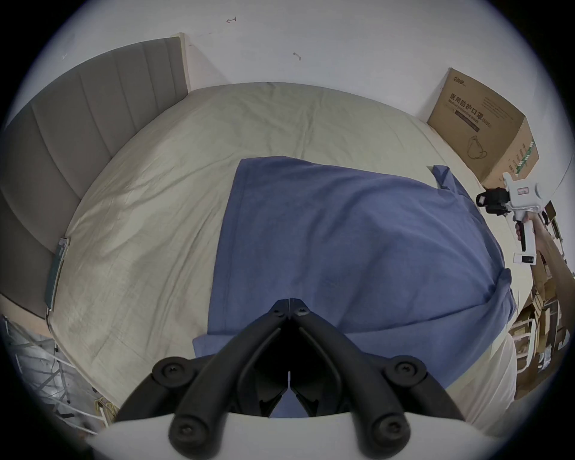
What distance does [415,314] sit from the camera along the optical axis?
153 millimetres

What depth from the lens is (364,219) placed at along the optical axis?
0.22 m

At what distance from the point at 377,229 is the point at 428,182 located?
0.26 meters

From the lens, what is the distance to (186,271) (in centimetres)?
16.3

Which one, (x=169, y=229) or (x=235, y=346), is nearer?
(x=235, y=346)

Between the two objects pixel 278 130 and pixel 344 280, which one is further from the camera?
pixel 278 130

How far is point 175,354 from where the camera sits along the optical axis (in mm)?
115

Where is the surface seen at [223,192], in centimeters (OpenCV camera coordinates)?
(-8.9, -5.3, 22.4)

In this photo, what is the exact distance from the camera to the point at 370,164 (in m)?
0.30

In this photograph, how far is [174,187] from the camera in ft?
0.74

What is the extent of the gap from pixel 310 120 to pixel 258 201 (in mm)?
312

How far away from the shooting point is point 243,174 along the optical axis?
244mm

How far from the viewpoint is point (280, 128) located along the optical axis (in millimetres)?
338

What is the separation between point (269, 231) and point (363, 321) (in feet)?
0.47

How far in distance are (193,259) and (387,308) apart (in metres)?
0.23

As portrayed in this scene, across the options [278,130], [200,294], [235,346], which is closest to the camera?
[235,346]

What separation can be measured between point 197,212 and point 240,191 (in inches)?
2.59

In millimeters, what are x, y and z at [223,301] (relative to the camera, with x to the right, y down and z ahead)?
(-63, 69, 151)

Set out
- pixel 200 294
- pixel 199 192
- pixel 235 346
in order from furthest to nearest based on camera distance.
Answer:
1. pixel 199 192
2. pixel 200 294
3. pixel 235 346

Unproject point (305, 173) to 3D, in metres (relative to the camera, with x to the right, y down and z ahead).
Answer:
(0.027, -0.089, 0.254)

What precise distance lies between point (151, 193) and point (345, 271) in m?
0.31

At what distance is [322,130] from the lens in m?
0.35
